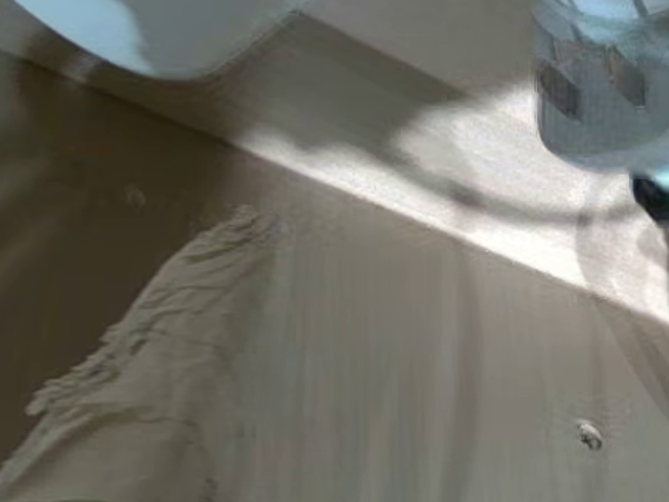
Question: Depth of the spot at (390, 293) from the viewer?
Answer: 9.8 inches.

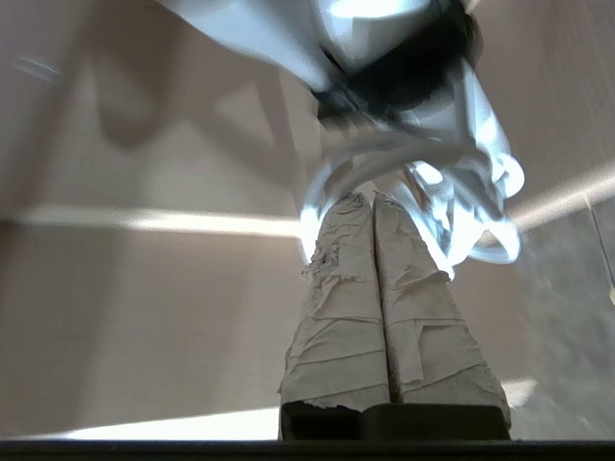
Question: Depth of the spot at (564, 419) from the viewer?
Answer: 11.1 inches.

